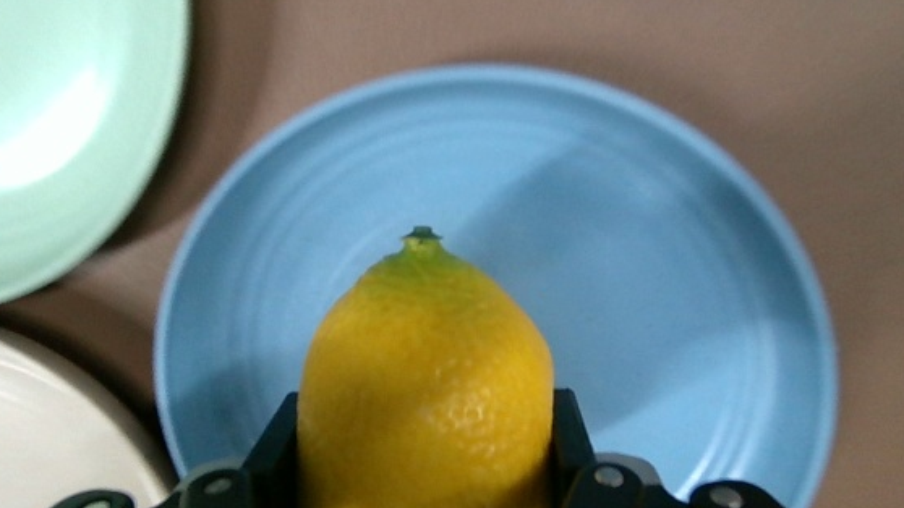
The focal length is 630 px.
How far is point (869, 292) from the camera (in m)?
0.191
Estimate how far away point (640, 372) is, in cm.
19.2
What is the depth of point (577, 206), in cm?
18.2
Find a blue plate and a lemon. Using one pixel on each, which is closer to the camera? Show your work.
Blue plate: at (660, 272), depth ~ 18.4 cm
Lemon: at (426, 387), depth ~ 11.9 cm
Depths: 11.9 < 18.4
Closer to the camera: lemon
